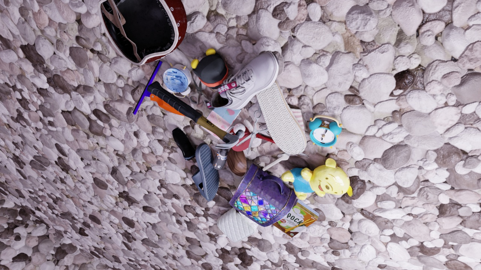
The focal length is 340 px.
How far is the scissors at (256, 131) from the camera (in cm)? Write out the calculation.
Opposite edges: (256, 103), (271, 142)
Actual size across the line of sight ≈ 14.0 cm
Apparent size = √((271 − 256)² + (142 − 103)²) = 42 px
Depth = focal length × actual size ÷ apparent size = 340 × 14.0 ÷ 42 = 113.3 cm
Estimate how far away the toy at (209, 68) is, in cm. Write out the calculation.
Opposite edges: (193, 58), (217, 88)
Actual size across the line of sight ≈ 11.7 cm
Apparent size = √((217 − 193)² + (88 − 58)²) = 38 px
Depth = focal length × actual size ÷ apparent size = 340 × 11.7 ÷ 38 = 104.7 cm
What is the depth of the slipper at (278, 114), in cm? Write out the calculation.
Opposite edges: (263, 91), (298, 154)
Actual size across the line of sight ≈ 23.0 cm
Apparent size = √((298 − 263)² + (154 − 91)²) = 72 px
Depth = focal length × actual size ÷ apparent size = 340 × 23.0 ÷ 72 = 108.6 cm
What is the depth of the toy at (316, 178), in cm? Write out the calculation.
Opposite edges: (283, 181), (348, 176)
Actual size across the line of sight ≈ 22.2 cm
Apparent size = √((348 − 283)² + (181 − 176)²) = 65 px
Depth = focal length × actual size ÷ apparent size = 340 × 22.2 ÷ 65 = 116.1 cm
